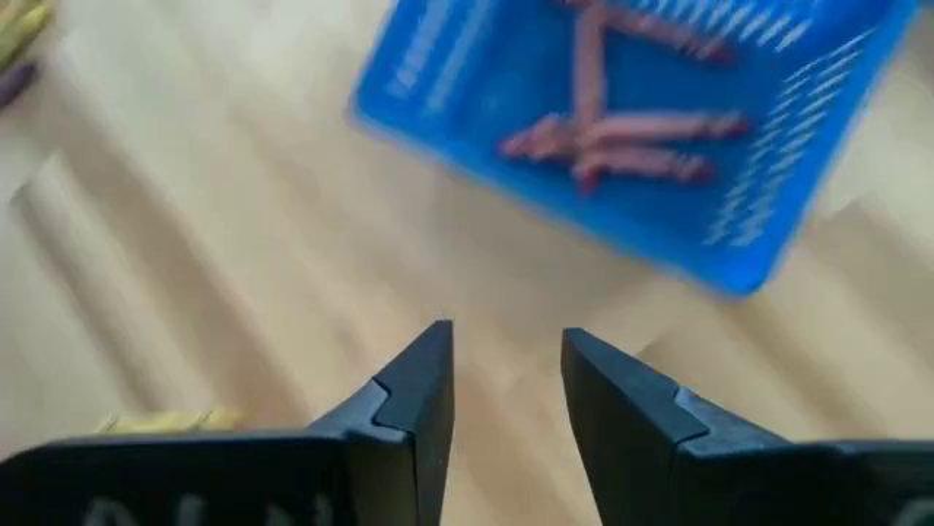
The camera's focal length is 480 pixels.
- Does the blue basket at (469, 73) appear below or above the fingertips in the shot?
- The blue basket at (469, 73) appears above the fingertips in the shot.
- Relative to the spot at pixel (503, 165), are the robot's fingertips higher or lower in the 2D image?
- The robot's fingertips are lower in the 2D image.
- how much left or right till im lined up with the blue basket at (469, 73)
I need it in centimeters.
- Maybe 1.4 centimeters left.
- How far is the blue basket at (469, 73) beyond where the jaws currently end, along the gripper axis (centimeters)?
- Approximately 13.7 centimeters.
